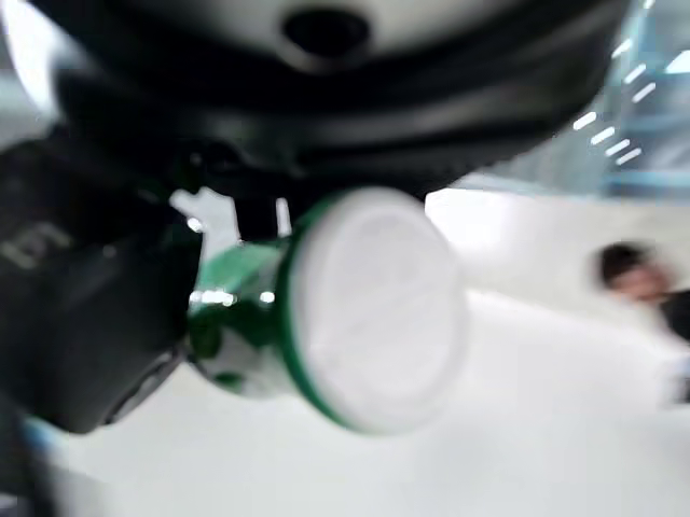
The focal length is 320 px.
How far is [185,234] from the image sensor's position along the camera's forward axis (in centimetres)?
7.0

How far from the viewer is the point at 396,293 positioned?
6.2 centimetres

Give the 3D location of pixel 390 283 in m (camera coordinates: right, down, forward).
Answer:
(0.009, 0.003, 0.061)

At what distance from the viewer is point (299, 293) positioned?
0.181ft

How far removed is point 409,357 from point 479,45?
50 millimetres

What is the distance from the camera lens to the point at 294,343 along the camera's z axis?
2.14 inches

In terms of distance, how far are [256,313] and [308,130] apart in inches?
1.39

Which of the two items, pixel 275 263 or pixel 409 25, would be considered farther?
pixel 275 263

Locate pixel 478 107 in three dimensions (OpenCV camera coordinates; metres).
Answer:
(0.020, -0.025, 0.049)

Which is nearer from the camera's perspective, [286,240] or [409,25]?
[409,25]

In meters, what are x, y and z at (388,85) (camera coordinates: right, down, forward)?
(0.007, -0.026, 0.046)

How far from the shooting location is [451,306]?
0.067 metres

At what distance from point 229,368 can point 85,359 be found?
2.7cm

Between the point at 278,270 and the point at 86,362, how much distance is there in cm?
4.0

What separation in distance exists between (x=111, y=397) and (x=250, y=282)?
0.039 m

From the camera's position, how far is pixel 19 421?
0.079 m

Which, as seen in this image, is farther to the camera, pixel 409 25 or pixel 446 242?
pixel 446 242

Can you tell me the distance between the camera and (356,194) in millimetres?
61

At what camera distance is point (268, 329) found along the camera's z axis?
6.0 cm

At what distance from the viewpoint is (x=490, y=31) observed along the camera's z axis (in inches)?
1.60

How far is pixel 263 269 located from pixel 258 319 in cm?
1.0
